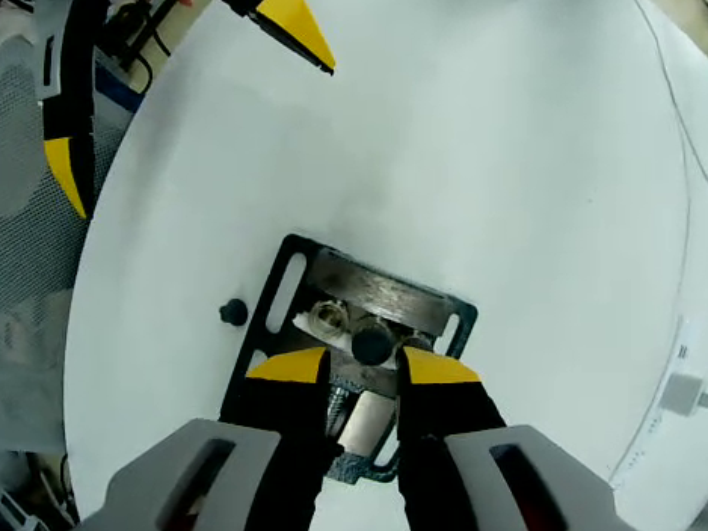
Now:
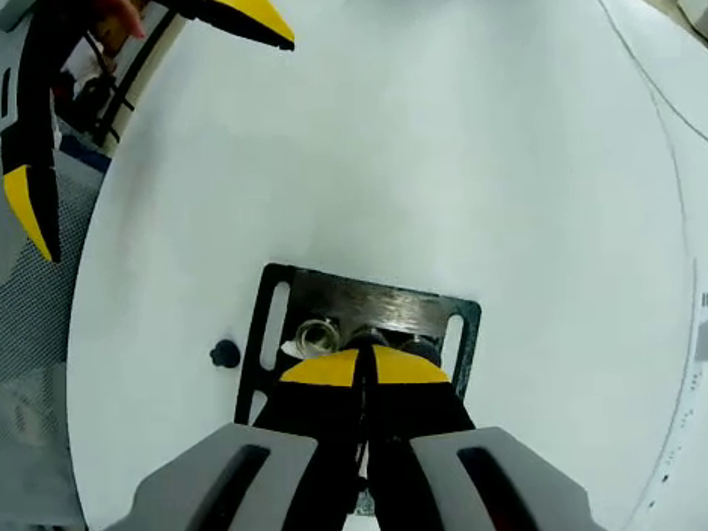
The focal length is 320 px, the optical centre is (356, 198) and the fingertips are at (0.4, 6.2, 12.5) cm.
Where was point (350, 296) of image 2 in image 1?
[365, 284]
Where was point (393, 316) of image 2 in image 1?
[399, 309]
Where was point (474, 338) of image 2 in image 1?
[466, 338]
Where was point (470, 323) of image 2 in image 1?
[465, 324]
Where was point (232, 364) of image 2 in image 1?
[239, 323]
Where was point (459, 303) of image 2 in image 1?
[459, 305]
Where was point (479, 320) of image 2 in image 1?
[473, 322]
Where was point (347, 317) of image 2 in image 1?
[358, 303]
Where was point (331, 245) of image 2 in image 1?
[350, 228]
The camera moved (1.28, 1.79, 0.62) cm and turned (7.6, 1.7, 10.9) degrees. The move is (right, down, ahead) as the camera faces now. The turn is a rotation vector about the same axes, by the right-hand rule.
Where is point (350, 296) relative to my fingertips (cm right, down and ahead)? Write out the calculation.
Match in image 1: (365, 284)
Lens distortion: small
Without the rotation = (365, 284) rotated by (-7.6, -1.7, -10.9) degrees = (377, 329)
Disparity in y = 329 - 296 = 33 px
Pixels from centre = 329 - 198 = 131 px
Depth = (focal length * move down - pixels from centre * move ahead) / disparity = (320 * 1.79 - 131 * 0.62) / 33 = (572.8 - 81.22) / 33 = 491.58 / 33 = 14.9 cm
Right of the camera = (x - centre x) * depth / focal length = (350 - 356) * 14.9 / 320 = -0.3 cm
Down from the camera = (y - centre y) * depth / focal length = (296 - 198) * 14.9 / 320 = 4.6 cm
Offset = (right, down, depth) - fingertips = (-0.3, 4.6, 14.9) - (0.4, 6.2, 12.5) = (-0.7, -1.6, 2.4) cm
Between the fingers? no
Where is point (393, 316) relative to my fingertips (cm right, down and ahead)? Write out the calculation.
Match in image 1: (399, 309)
Lens distortion: small
Without the rotation = (399, 309) rotated by (-7.6, -1.7, -10.9) degrees = (417, 348)
Disparity in y = 348 - 316 = 32 px
Pixels from centre = 348 - 198 = 150 px
Depth = (focal length * move down - pixels from centre * move ahead) / disparity = (320 * 1.79 - 150 * 0.62) / 32 = (572.8 - 93) / 32 = 479.8 / 32 = 15.0 cm
Right of the camera ~ 1.8 cm
Down from the camera ~ 5.8 cm
Offset = (right, down, depth) - fingertips = (1.8, 5.8, 15.0) - (0.4, 6.2, 12.5) = (1.4, -0.4, 2.5) cm
Between the fingers? no
